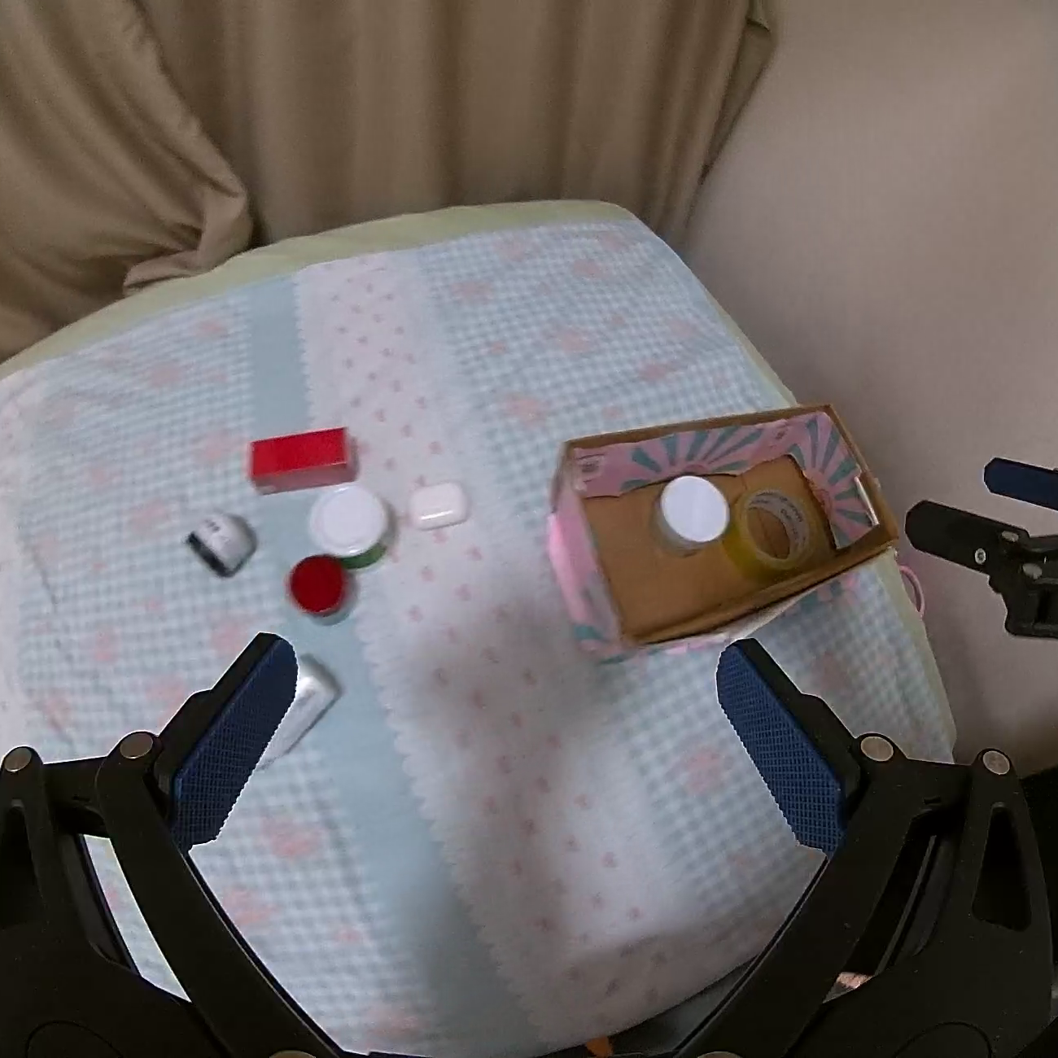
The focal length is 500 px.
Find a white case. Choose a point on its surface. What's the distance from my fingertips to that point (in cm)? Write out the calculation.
Where the fingertips would meet: at (507, 632), depth ~ 13.1 cm
White case: at (438, 504), depth ~ 46.5 cm
Forward = object depth - fingertip depth = 46.5 - 13.1 = 33.4 cm
Right of the fingertips ~ -6.5 cm
Down from the fingertips ~ -3.3 cm
Distance = sqrt(forward**2 + right**2 + down**2) = sqrt(33.4**2 + (-6.5)**2 + (-3.3)**2) = 34.2 cm
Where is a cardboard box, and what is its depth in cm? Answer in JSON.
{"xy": [679, 631], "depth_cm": 33.8}
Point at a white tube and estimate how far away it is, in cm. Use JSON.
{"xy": [310, 709], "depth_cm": 36.5}
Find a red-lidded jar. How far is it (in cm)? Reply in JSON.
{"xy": [320, 588], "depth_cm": 39.5}
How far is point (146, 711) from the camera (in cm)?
34.8
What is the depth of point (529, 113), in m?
0.671
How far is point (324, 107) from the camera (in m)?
0.534
